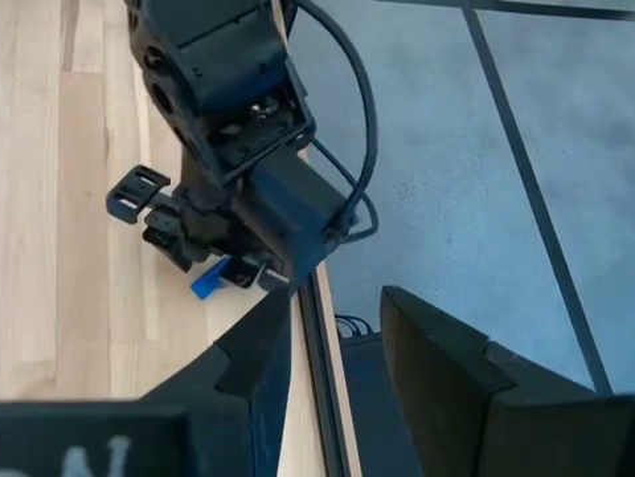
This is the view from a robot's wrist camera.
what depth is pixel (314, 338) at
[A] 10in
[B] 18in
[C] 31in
[B] 18in
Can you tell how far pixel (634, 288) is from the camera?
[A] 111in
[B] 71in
[B] 71in
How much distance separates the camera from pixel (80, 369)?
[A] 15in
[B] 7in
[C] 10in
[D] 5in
[A] 15in
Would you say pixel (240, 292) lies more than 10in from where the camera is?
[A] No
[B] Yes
[B] Yes
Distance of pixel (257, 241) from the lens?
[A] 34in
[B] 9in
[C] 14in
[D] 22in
[C] 14in
